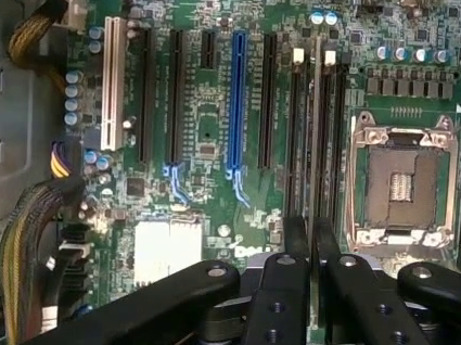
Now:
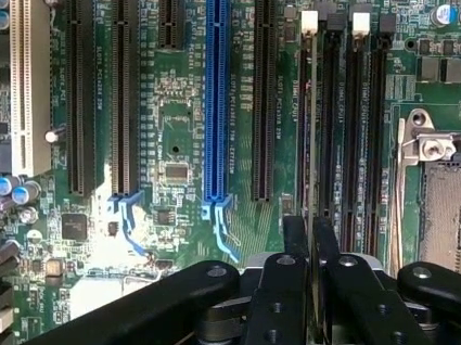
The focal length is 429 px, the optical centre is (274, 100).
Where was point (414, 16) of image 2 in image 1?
[364, 52]
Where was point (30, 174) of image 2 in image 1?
[113, 148]
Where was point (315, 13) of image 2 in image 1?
[302, 50]
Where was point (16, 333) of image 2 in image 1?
[91, 260]
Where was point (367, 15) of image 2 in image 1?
[334, 52]
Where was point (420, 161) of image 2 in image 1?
[366, 144]
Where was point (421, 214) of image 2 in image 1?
[366, 179]
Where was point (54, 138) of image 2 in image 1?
[129, 125]
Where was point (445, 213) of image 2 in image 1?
[381, 178]
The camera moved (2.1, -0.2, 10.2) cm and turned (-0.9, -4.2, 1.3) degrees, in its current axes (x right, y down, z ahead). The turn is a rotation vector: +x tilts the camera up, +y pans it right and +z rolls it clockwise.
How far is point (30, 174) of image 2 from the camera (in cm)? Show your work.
Match in image 1: (113, 148)
Lens distortion: small
Corrected for the turn = (113, 148) rotated by (0.9, 4.2, -1.3) degrees = (149, 143)
Parallax in x = 149 - 30 = 119 px
Pixels from centre = 149 - 274 = -125 px
Depth = (focal length * move right - pixels from centre * move ahead) / parallax = (429 * 2.1 - (-125) * 10.2) / 119 = (900.9 - (-1275)) / 119 = 2175.9 / 119 = 18.3 cm
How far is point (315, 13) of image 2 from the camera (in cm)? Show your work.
Match in image 1: (302, 50)
Lens distortion: small
Corrected for the turn = (302, 50) rotated by (0.9, 4.2, -1.3) degrees = (333, 42)
Parallax in y = 42 - 13 = 29 px
Pixels from centre = 42 - 100 = -58 px
Depth = (focal length * move down - pixels from centre * move ahead) / parallax = (429 * (-0.2) - (-58) * 10.2) / 29 = (-85.8 - (-591.6)) / 29 = 505.8 / 29 = 17.4 cm
